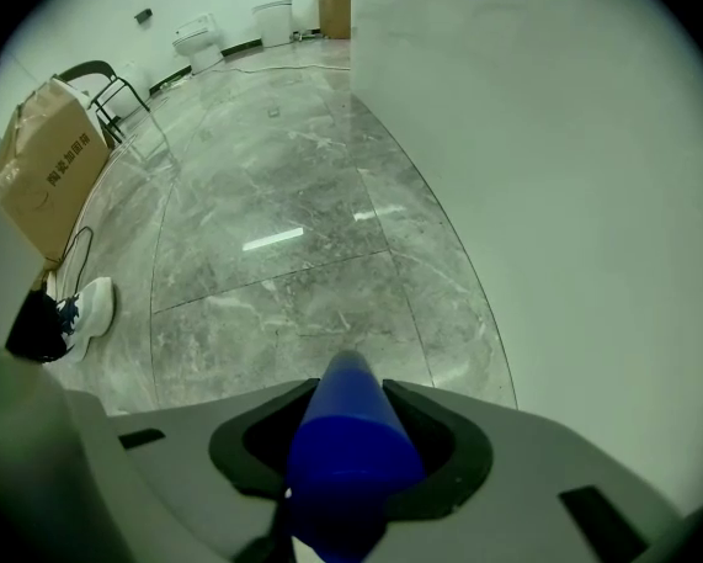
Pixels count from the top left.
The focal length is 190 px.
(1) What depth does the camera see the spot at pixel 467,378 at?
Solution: The camera is separated from the spot at pixel 467,378 by 19.7 centimeters.
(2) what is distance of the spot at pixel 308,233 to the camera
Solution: The spot at pixel 308,233 appears at a camera distance of 25.8 centimeters.
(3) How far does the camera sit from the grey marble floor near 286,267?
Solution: As far as I can tell, the grey marble floor near 286,267 is 24.1 centimeters from the camera.
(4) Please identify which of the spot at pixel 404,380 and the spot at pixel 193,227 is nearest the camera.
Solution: Of the spot at pixel 404,380 and the spot at pixel 193,227, the one in front from the camera's view is the spot at pixel 404,380.
